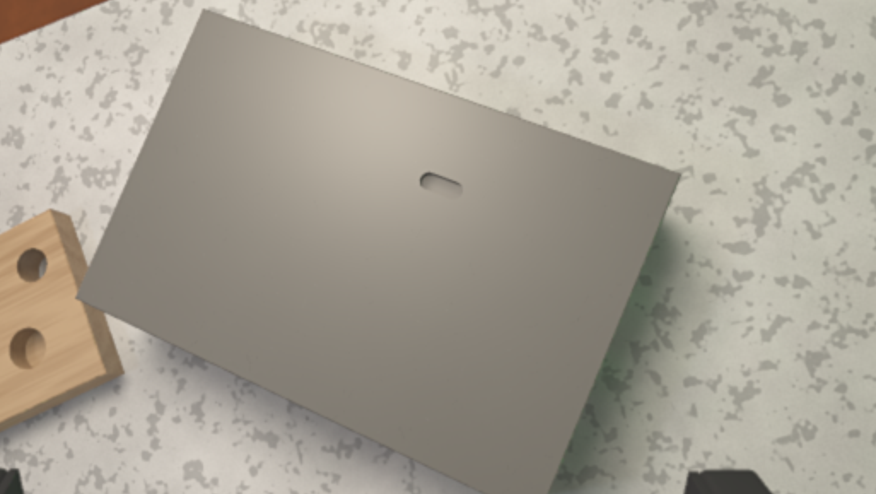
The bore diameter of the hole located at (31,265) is 1.4 centimetres.
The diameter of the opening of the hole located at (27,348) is 1.7 centimetres.
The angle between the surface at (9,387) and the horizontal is 0 deg.
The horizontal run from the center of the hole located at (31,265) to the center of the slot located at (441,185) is 17.7 centimetres.
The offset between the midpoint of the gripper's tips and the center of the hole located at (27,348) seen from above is 18.8 centimetres.
